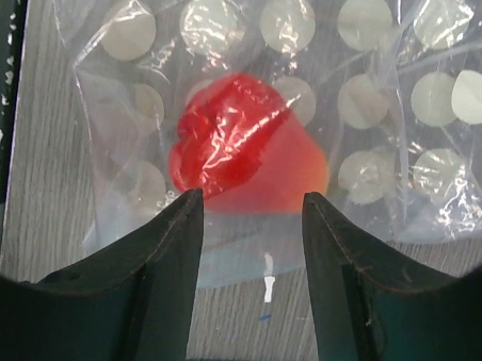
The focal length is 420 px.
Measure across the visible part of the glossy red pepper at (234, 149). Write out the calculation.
True size ≈ 6.5 cm
Opposite edges: (195, 96), (281, 212)
Size in pixels = √((281 - 195)² + (212 - 96)²) = 144 px
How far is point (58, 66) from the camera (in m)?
0.213
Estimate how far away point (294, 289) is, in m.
0.249
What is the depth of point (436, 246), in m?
0.251
